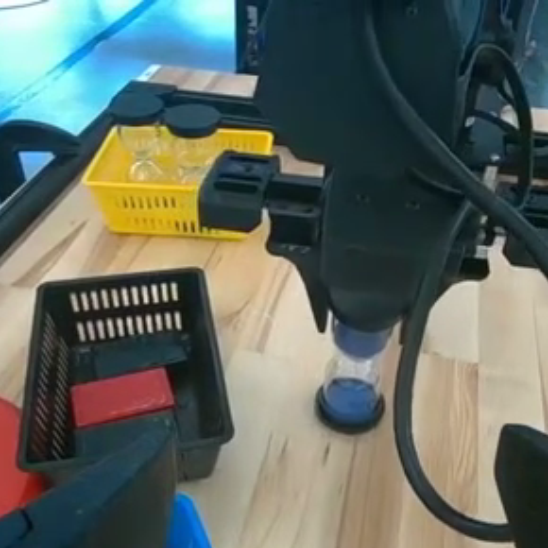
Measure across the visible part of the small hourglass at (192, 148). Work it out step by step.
True size ≈ 6.3 cm
Edge pixels: (191, 104), (194, 181)
Size in the image = sqrt((194 - 191)^2 + (181 - 104)^2) = 77 px
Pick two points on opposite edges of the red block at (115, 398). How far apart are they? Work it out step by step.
True size ≈ 6.1 cm
Edge pixels: (73, 408), (169, 387)
Size in the image = sqrt((169 - 73)^2 + (408 - 387)^2) = 98 px
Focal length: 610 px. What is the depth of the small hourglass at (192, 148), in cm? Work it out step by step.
Distance = focal length * true size / size in the image = 610 * 6.3 / 77 = 49.9 cm
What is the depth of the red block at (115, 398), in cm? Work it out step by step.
Distance = focal length * true size / size in the image = 610 * 6.1 / 98 = 38.0 cm
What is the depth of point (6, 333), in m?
0.458
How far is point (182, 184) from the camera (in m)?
0.530
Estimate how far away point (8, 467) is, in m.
0.343
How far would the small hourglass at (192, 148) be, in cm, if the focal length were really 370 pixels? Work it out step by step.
Distance = focal length * true size / size in the image = 370 * 6.3 / 77 = 30.3 cm
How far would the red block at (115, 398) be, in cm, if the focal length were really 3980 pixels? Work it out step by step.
Distance = focal length * true size / size in the image = 3980 * 6.1 / 98 = 247.7 cm
